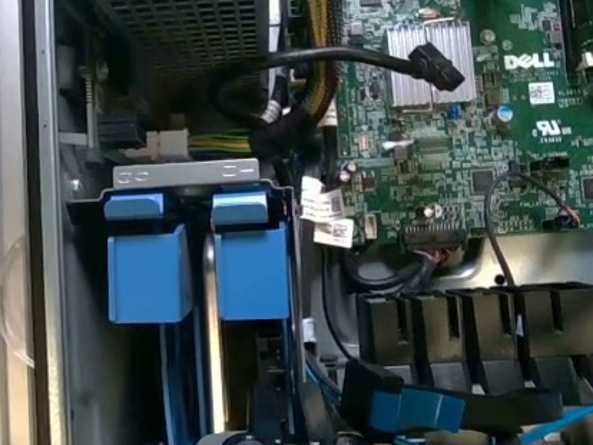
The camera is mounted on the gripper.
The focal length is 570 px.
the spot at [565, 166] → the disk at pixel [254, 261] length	212 mm
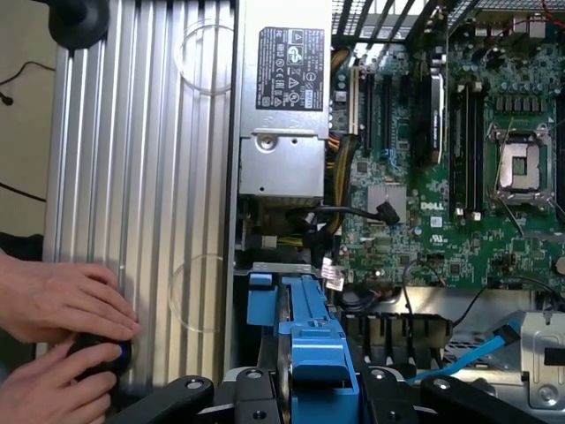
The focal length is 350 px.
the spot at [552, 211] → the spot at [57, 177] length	601 mm
